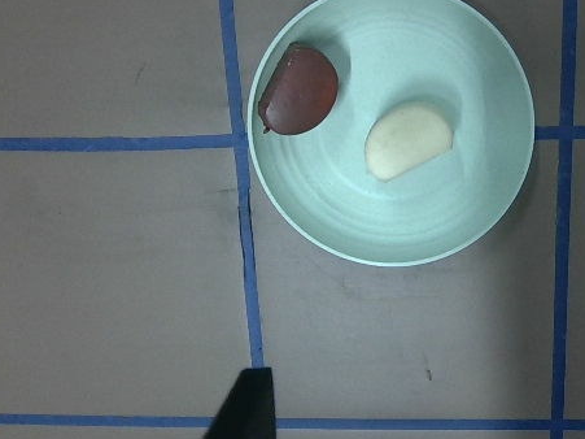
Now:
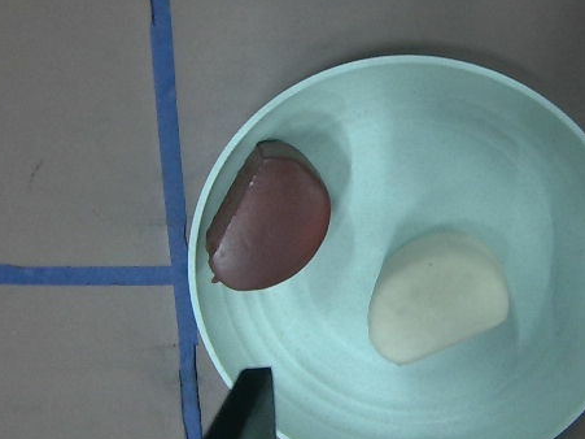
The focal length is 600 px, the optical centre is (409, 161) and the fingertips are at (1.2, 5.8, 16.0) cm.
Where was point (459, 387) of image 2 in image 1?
[426, 208]
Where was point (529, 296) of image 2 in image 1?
[470, 145]
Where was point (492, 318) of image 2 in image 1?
[442, 148]
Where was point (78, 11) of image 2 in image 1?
out of view
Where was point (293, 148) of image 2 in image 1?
[313, 47]
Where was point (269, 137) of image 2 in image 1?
[297, 39]
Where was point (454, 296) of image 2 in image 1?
[417, 132]
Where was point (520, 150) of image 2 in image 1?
[460, 45]
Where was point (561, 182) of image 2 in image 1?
[486, 66]
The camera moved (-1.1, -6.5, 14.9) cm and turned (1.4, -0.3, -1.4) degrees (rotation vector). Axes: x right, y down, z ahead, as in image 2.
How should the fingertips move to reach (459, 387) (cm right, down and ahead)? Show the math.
Match in image 1: (426, 208)
Lens distortion: small
Corrected for the turn = (426, 208) rotated by (-1.4, 0.3, 1.4) degrees = (428, 223)
Disparity in y = 223 - 387 = -164 px
Pixels from centre = 223 - 161 = 62 px
Depth = (focal length × move down - pixels from centre × move ahead) / disparity = (600 × (-6.5) - 62 × 14.9) / (-164) = (-3900 - 923.8) / (-164) = -4823.8 / (-164) = 29.4 cm
Right of the camera = (x - centre x) × depth / focal length = (459 - 409) × 29.4 / 600 = 2.5 cm
Down from the camera = (y - centre y) × depth / focal length = (387 - 161) × 29.4 / 600 = 11.1 cm
Offset = (right, down, depth) - fingertips = (2.5, 11.1, 29.4) - (1.2, 5.8, 16.0) = (1.3, 5.3, 13.4) cm
Would the fingertips close on that exact spot? no
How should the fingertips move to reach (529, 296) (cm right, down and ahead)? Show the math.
Match in image 1: (470, 145)
Lens distortion: small
Corrected for the turn = (470, 145) rotated by (-1.4, 0.3, 1.4) degrees = (473, 161)
Disparity in y = 161 - 296 = -135 px
Pixels from centre = 161 - 161 = 0 px
Depth = (focal length × move down - pixels from centre × move ahead) / disparity = (600 × (-6.5) - 0 × 14.9) / (-135) = (-3900 - 0) / (-135) = -3900 / (-135) = 28.9 cm
Right of the camera = (x - centre x) × depth / focal length = (529 - 409) × 28.9 / 600 = 5.8 cm
Down from the camera = (y - centre y) × depth / focal length = (296 - 161) × 28.9 / 600 = 6.5 cm
Offset = (right, down, depth) - fingertips = (5.8, 6.5, 28.9) - (1.2, 5.8, 16.0) = (4.6, 0.7, 12.9) cm
Would the fingertips close on that exact spot? no
